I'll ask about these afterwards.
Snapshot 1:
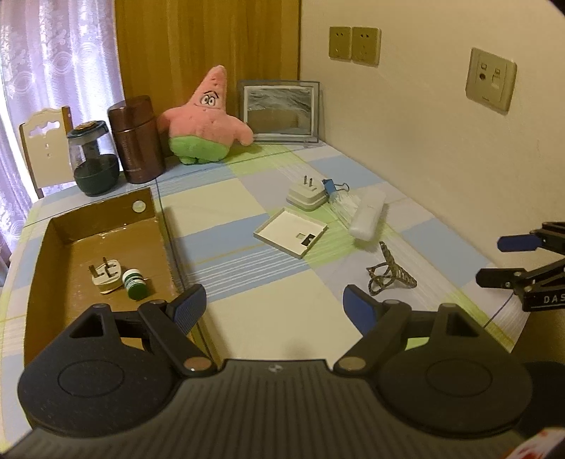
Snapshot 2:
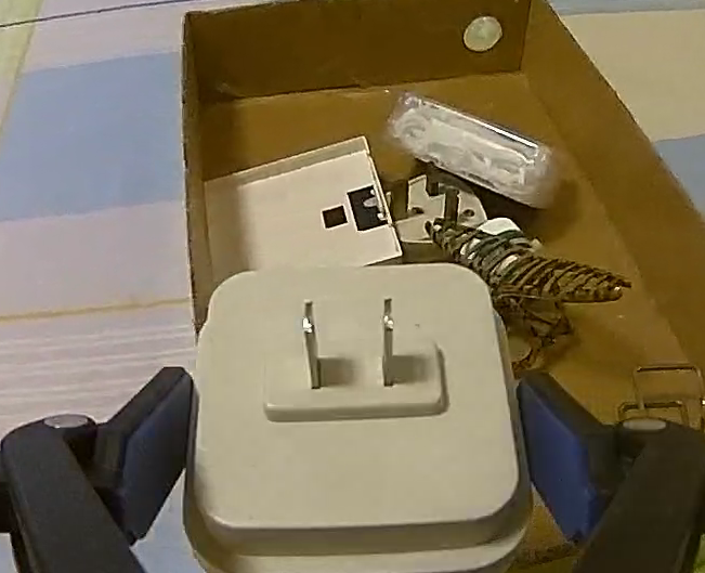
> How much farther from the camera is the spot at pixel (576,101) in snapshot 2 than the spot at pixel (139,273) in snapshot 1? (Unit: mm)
99
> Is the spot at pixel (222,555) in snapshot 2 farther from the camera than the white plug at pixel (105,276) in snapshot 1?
No.
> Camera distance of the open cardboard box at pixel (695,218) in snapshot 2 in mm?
321
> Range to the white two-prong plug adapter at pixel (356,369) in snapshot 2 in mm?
138
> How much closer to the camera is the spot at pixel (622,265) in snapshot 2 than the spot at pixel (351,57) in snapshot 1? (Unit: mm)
119
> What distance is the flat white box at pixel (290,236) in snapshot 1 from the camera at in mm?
412
